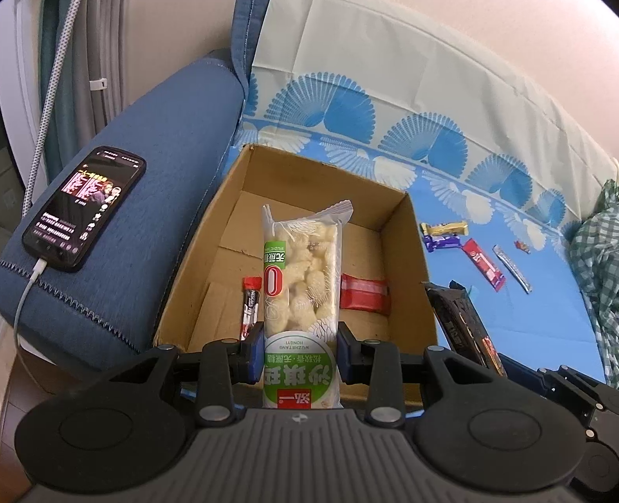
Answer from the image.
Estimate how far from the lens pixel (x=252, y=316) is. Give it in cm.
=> Roughly 35.5 centimeters from the viewpoint.
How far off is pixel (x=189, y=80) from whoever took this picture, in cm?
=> 47.4 centimeters from the camera.
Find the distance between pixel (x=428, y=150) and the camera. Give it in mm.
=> That's 720 millimeters.
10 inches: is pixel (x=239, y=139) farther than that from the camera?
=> Yes.
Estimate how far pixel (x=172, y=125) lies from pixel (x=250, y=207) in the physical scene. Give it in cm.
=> About 18.8 centimeters apart.
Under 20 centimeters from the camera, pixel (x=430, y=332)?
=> No.
